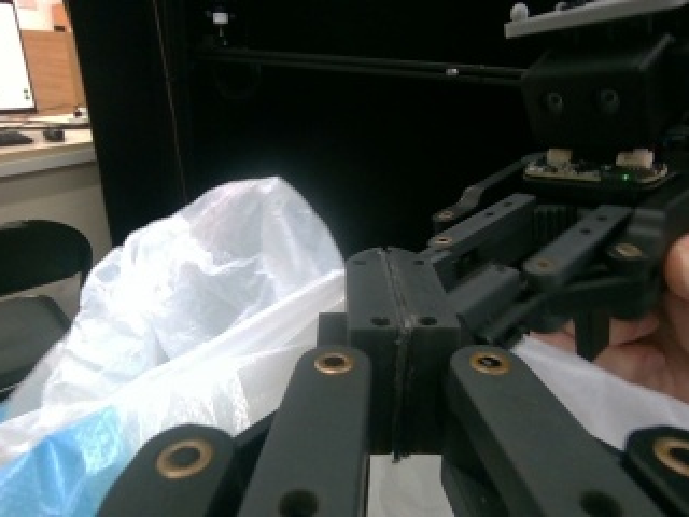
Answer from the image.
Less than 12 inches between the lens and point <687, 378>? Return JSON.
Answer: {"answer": true}
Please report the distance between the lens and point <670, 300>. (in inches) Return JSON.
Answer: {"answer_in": 6.8}
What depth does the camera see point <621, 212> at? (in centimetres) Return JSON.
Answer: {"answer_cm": 17.4}
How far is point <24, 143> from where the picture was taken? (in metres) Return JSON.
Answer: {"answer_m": 1.536}
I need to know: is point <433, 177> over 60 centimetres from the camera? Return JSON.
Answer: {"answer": true}
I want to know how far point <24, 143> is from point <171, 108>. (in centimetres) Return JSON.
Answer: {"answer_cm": 50.0}
